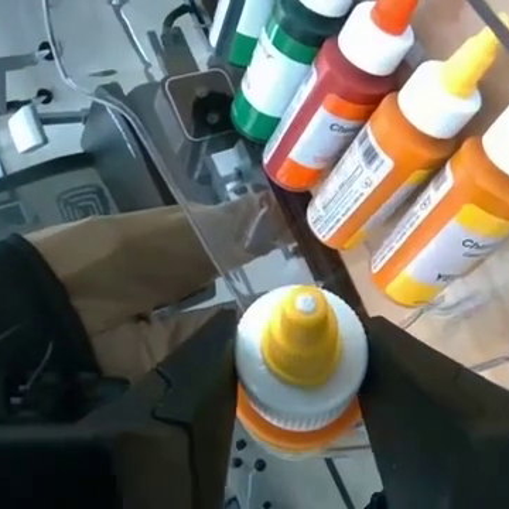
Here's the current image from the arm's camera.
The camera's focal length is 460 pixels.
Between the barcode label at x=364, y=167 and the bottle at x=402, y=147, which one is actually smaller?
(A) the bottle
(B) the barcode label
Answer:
B
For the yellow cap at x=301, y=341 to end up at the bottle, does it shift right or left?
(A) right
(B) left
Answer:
A
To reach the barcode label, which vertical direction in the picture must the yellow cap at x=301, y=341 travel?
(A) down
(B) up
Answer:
B
